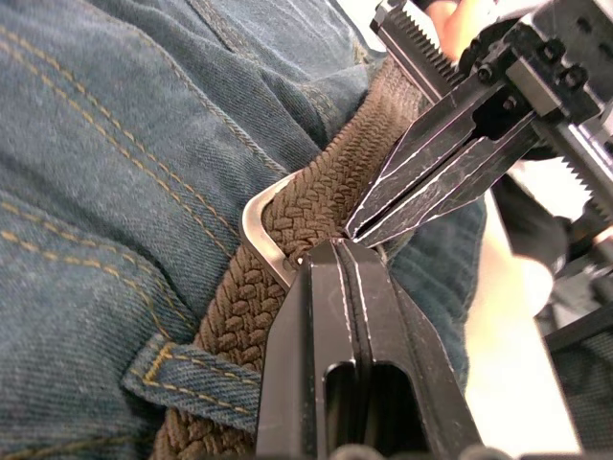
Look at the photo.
The depth of the braided belt located at (316, 196) is 12.0 cm.
The distance from pixel (155, 337) to the braided belt located at (316, 196) is 6.4 cm.
The depth of pixel (155, 337) is 7.7 cm.
In camera coordinates, the silver buckle located at (257, 229) has a depth of 9.7 cm.
Measured in 3D, the distance from the silver buckle located at (257, 229) to pixel (547, 105) is 9.1 cm.
